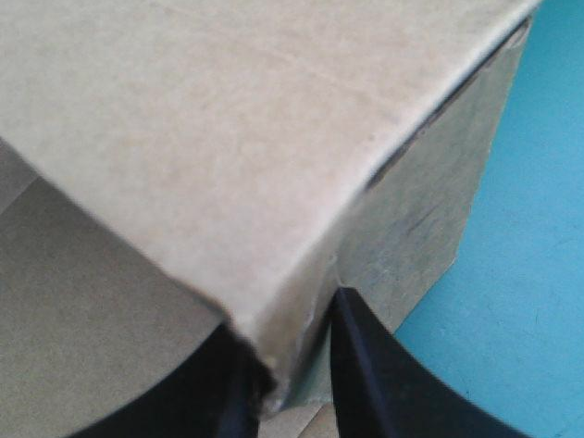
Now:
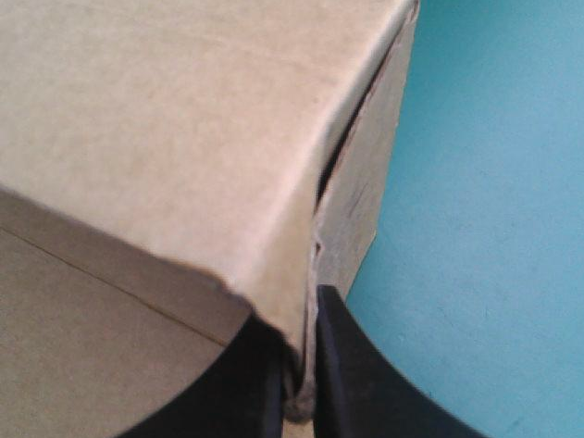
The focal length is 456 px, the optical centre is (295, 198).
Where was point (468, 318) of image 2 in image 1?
[524, 329]
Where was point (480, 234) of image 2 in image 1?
[547, 245]
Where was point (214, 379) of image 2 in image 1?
on the gripper
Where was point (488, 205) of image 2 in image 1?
[559, 215]
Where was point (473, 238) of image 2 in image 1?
[539, 248]
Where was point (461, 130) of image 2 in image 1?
[538, 134]
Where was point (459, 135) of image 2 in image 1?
[535, 139]
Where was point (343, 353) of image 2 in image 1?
on the gripper
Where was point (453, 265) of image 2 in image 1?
[513, 273]
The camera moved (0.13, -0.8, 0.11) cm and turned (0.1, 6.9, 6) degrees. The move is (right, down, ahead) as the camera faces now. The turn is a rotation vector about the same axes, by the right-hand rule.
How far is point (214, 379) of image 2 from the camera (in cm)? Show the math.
Same point in image 1: it moves with the camera, so can't triangulate
Estimated depth ≈ 7.7 cm
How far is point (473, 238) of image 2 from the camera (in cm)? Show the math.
Same point in image 1: (539, 248)
Lens distortion: small
Corrected for the turn = (539, 248) rotated by (-0.1, -6.9, -6) degrees = (476, 224)
Parallax in y = 224 - 238 = -14 px
Pixels from centre = 224 - 198 = 26 px
Depth = (focal length · move down - pixels from centre · move ahead) / parallax = (456 · (-0.8) - 26 · 0.11) / (-14) = (-364.8 - 2.86) / (-14) = -367.66 / (-14) = 26.3 cm
